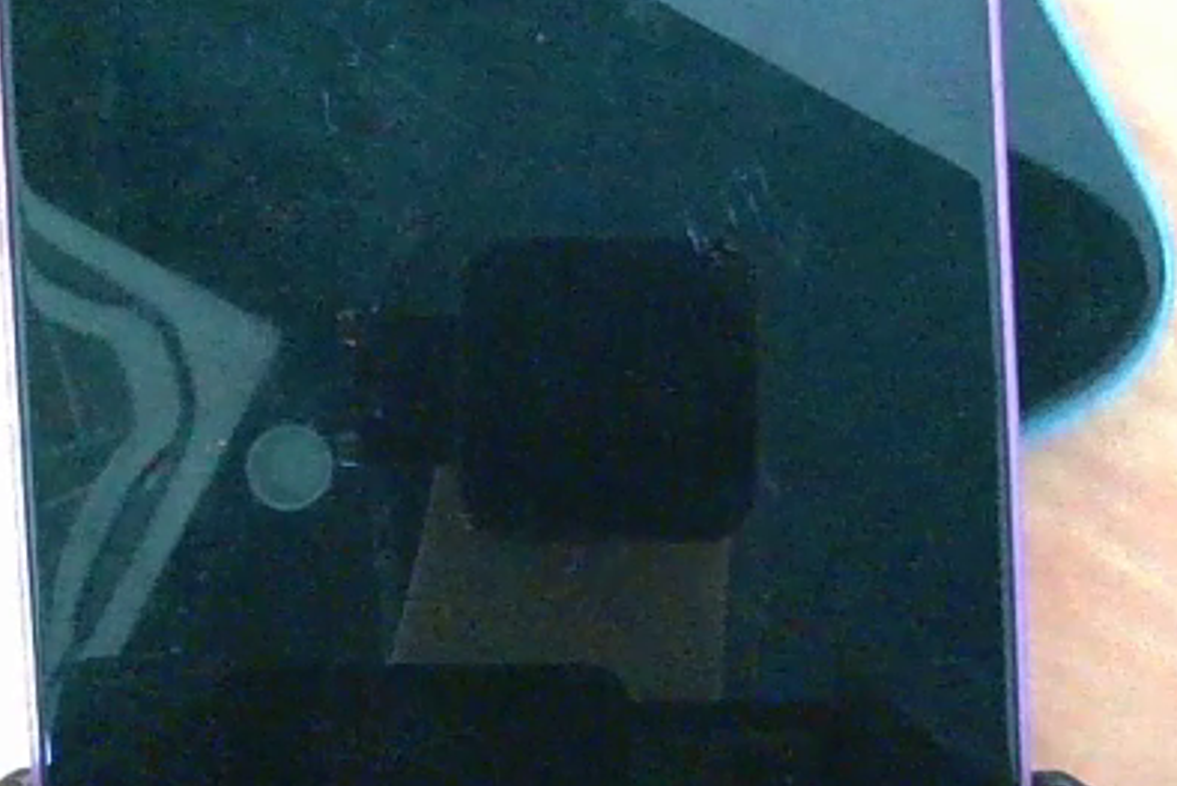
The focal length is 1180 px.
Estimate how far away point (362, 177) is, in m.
0.086
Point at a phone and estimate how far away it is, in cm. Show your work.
Position in the image: (503, 165)
Edges: (25, 440), (1014, 409)
Apparent span = sqrt((1014 - 25)**2 + (440 - 409)**2) = 989 px
Real span ~ 7.1 cm
Distance from the camera = focal length * real span / apparent span = 1180 * 7.1 / 989 = 8.5 cm
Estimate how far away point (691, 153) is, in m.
0.086
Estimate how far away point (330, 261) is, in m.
0.086
